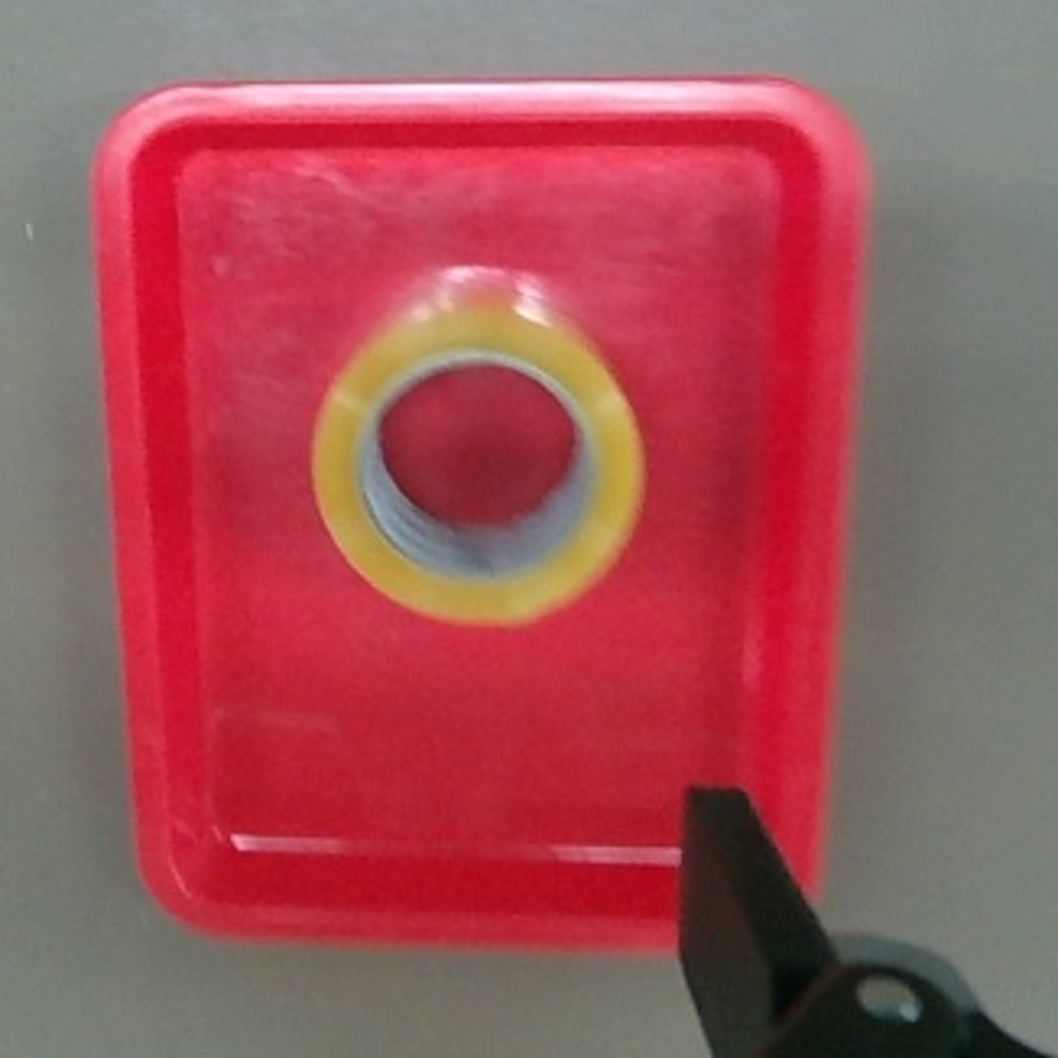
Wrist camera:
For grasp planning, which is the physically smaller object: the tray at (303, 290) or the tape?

tape

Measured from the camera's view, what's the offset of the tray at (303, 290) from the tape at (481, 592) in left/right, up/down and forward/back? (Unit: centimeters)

left: 6.5 / up: 10.6 / forward: 3.6

